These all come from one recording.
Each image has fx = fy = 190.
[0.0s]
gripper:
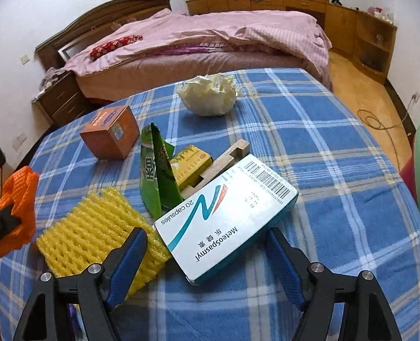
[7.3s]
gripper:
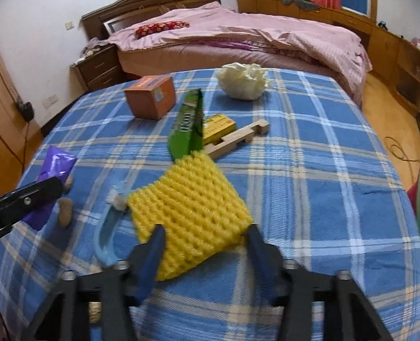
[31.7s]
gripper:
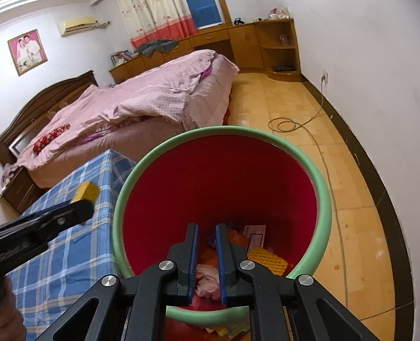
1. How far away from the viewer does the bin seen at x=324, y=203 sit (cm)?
~13.8 cm
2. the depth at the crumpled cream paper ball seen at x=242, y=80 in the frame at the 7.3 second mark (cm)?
~20.6 cm
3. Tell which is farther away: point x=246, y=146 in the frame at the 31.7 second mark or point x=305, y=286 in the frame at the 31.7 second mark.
Point x=246, y=146 in the frame at the 31.7 second mark
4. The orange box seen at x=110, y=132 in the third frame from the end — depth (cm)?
~16.3 cm
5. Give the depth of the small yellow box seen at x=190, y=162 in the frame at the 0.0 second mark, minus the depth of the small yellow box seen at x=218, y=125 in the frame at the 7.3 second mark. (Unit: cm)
-2.6 cm
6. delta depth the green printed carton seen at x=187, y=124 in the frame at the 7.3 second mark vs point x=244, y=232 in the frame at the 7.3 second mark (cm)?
~4.3 cm
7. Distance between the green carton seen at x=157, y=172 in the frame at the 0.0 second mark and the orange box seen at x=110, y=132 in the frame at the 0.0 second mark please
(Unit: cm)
~8.0 cm
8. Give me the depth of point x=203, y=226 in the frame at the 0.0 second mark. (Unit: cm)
~11.1 cm
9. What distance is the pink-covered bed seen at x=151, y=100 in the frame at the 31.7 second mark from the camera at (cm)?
~72.1 cm
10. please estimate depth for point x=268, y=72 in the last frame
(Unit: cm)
~215.3 cm
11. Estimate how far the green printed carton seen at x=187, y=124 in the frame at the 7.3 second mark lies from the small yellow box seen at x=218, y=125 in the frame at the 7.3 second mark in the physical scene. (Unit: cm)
~3.2 cm
